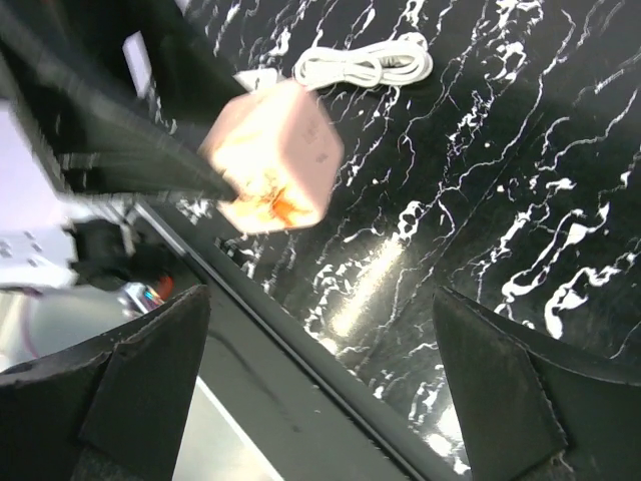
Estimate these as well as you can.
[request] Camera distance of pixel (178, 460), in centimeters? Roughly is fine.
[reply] Roughly 56 cm
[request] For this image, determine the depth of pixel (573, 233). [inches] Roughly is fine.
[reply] Roughly 14 in
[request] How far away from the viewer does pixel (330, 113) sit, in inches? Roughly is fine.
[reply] Roughly 20 in
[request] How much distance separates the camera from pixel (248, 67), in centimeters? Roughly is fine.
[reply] Roughly 57 cm
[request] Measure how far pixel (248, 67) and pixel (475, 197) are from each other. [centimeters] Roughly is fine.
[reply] Roughly 38 cm
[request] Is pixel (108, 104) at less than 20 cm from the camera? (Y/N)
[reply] Y
